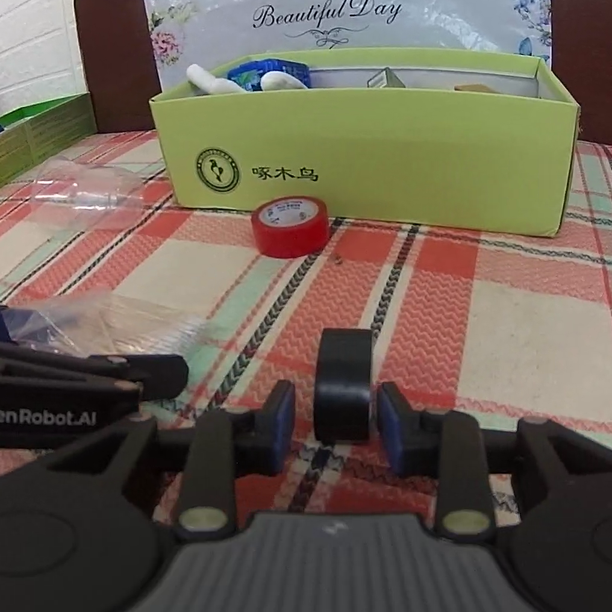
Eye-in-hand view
Prompt: If a slot were cut just big enough for the green box at [424, 151] to pass through lying flat, could the red tape roll at [291, 227] also pass through it?
A) yes
B) no
Response: A)

Prompt: Suppose the image is a map with north at the bottom. Is the red tape roll at [291, 227] north of the black tape roll at [344, 363]?
A) yes
B) no
Response: B)

Prompt: Suppose the length of the green box at [424, 151] minus the length of the red tape roll at [291, 227] came out above zero. Must something have gone wrong?
A) yes
B) no
Response: B)

Prompt: First claim: the red tape roll at [291, 227] is not nearer the camera than the black tape roll at [344, 363]. Second claim: the black tape roll at [344, 363] is not nearer the camera than the red tape roll at [291, 227]. Which is mistaken, the first claim or the second claim?
A) the first claim
B) the second claim
Response: B)

